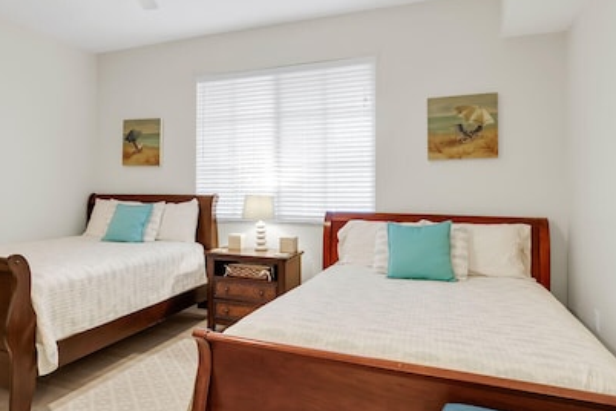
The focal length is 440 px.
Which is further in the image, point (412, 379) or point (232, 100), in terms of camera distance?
point (232, 100)

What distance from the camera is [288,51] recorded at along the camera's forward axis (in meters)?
3.87

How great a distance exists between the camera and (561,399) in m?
1.35

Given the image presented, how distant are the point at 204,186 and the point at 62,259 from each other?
1.65 m

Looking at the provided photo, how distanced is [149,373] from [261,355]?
4.84ft

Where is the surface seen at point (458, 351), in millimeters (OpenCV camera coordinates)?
(509, 501, 1608)

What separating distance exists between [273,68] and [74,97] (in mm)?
2132

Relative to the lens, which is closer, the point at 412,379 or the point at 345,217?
the point at 412,379

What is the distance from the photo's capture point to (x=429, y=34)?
3.52 meters

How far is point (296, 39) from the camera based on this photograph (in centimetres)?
384

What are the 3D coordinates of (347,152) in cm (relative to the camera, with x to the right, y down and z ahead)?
(31, -46, 377)

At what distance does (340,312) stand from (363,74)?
233 cm

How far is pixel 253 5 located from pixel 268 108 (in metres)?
0.90

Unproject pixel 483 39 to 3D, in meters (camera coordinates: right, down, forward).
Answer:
(1.30, -1.26, 3.42)

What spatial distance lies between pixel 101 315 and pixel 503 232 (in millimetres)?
2669

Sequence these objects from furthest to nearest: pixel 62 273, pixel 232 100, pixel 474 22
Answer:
pixel 232 100 > pixel 474 22 > pixel 62 273

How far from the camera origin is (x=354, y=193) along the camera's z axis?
148 inches

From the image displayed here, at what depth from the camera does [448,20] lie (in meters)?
3.48

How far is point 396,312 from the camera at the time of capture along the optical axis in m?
2.05

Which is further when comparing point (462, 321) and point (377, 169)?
point (377, 169)

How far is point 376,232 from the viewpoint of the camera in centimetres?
333

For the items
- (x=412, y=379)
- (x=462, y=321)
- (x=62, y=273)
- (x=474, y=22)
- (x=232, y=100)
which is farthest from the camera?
(x=232, y=100)

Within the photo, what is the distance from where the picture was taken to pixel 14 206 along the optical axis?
3596mm
